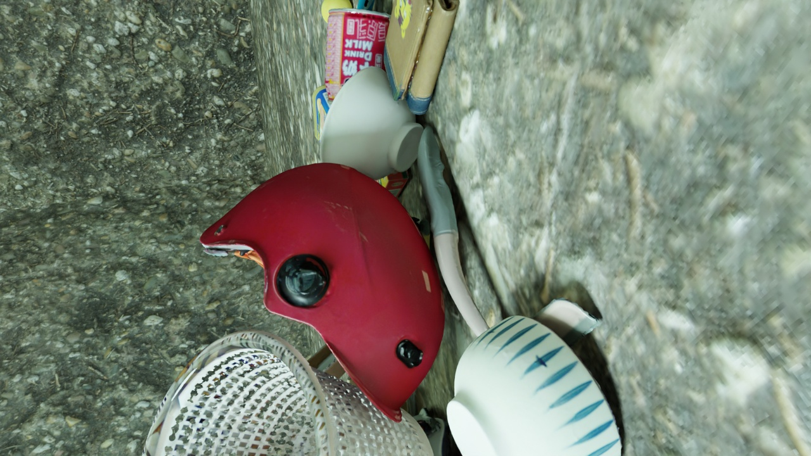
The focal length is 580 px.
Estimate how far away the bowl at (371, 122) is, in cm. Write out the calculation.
Edges: (372, 66), (373, 179)
Physical span ~ 11.1 cm
Span in pixels = sqrt((373 - 372)**2 + (179 - 66)**2) = 113 px
Distance from the camera = focal length * physical span / span in pixels = 580 * 11.1 / 113 = 57.0 cm
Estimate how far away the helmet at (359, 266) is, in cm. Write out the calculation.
Edges: (241, 199), (430, 369)
Physical span ~ 22.5 cm
Span in pixels = sqrt((430 - 241)**2 + (369 - 199)**2) = 254 px
Distance from the camera = focal length * physical span / span in pixels = 580 * 22.5 / 254 = 51.4 cm
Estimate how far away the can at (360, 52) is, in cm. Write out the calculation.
Edges: (340, 9), (332, 100)
Physical span ~ 9.6 cm
Span in pixels = sqrt((340 - 332)**2 + (100 - 9)**2) = 91 px
Distance from the camera = focal length * physical span / span in pixels = 580 * 9.6 / 91 = 61.2 cm
